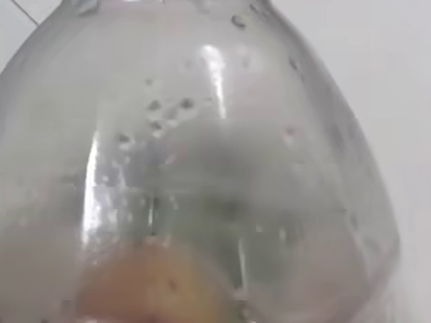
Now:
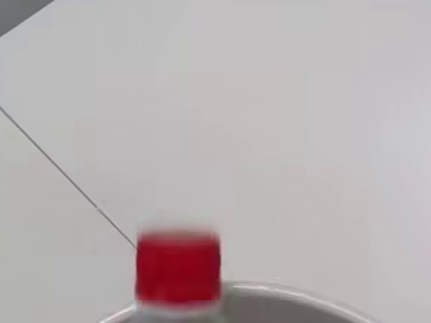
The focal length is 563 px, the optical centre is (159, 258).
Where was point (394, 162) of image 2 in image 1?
[381, 37]
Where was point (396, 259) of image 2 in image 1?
[375, 127]
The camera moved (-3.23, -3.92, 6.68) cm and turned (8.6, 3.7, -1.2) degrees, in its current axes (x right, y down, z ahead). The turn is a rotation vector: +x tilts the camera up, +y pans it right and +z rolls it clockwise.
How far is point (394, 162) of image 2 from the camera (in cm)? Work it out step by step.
Same point in image 1: (381, 37)
Lens distortion: small
With the camera's turn undone = (381, 37) rotated by (-8.6, -3.7, 1.2) degrees = (335, 137)
Shift in x = 335 − 394 = -59 px
Pixels from centre = 335 − 159 = 176 px
Depth = (focal length × move right − pixels from centre × move ahead) ÷ shift = (563 × (-3.23) − 176 × 6.68) ÷ (-59) = (-1818.49 − 1175.68) ÷ (-59) = -2994.17 ÷ (-59) = 50.7 cm
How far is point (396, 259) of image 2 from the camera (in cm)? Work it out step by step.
Same point in image 1: (375, 127)
Lens distortion: small
With the camera's turn undone = (375, 127) rotated by (-8.6, -3.7, 1.2) degrees = (332, 220)
Shift in x = 332 − 396 = -64 px
Pixels from centre = 332 − 159 = 173 px
Depth = (focal length × move right − pixels from centre × move ahead) ÷ shift = (563 × (-3.23) − 173 × 6.68) ÷ (-64) = (-1818.49 − 1155.64) ÷ (-64) = -2974.13 ÷ (-64) = 46.5 cm
